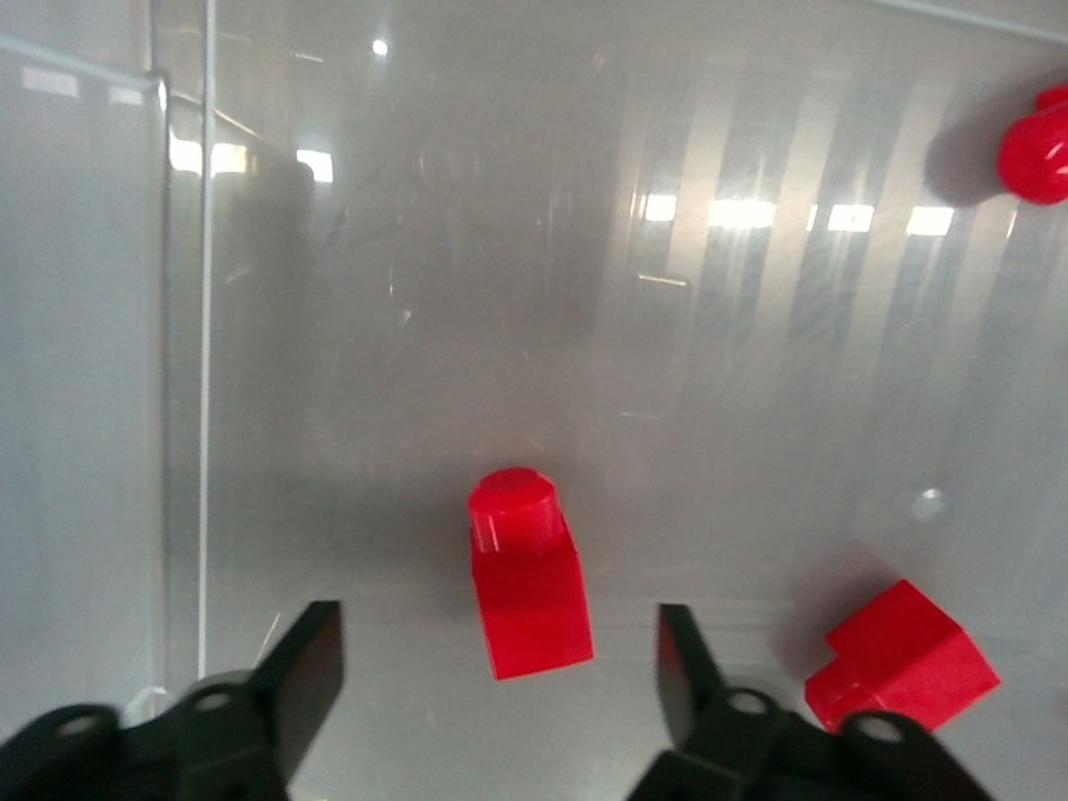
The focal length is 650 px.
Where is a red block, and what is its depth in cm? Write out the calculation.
Position in the image: (528, 576)
Edges: (505, 470), (547, 671)
Span in pixels = sqrt((547 - 505)^2 + (671 - 470)^2) = 205 px
Physical span ≈ 6.1 cm
Depth = focal length * physical span / span in pixels = 650 * 6.1 / 205 = 19.3 cm
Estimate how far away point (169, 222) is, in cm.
17.9
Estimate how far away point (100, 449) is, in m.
0.196
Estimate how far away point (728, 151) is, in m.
0.188
